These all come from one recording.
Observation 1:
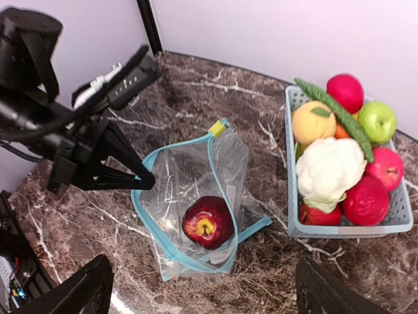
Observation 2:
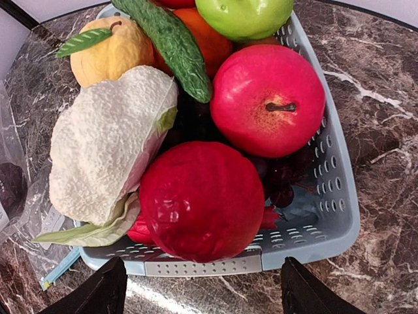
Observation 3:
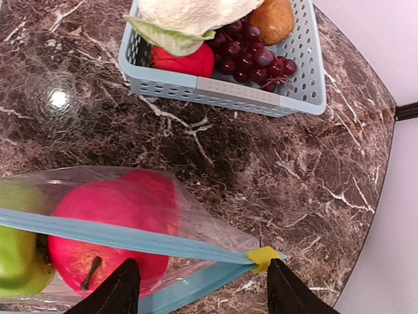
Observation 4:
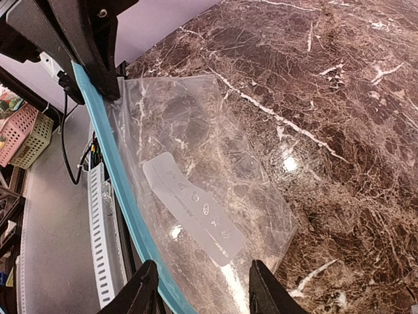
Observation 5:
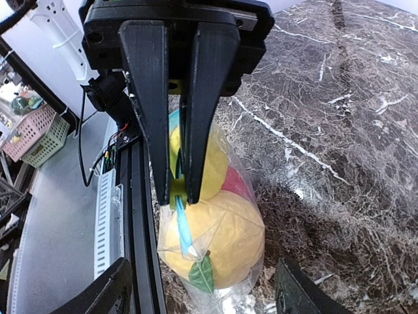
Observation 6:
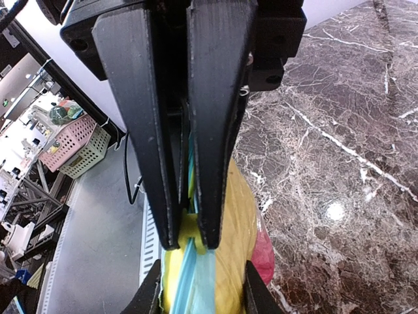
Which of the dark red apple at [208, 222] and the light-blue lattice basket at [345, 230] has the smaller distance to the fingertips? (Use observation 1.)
dark red apple
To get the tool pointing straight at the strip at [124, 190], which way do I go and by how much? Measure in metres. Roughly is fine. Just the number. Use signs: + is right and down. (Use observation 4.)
(-0.04, -0.03)
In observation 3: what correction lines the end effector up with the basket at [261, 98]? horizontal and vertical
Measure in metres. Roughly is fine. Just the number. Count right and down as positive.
(+0.05, -0.05)
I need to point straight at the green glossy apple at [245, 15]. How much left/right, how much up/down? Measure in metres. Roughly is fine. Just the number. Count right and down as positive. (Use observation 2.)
(+0.03, -0.12)
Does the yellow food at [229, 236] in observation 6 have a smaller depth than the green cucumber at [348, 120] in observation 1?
yep
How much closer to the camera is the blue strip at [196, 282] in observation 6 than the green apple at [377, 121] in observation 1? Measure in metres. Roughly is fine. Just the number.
0.23
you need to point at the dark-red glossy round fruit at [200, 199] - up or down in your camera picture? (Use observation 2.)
up
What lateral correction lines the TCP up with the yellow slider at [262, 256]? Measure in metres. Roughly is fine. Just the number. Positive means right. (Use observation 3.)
+0.03
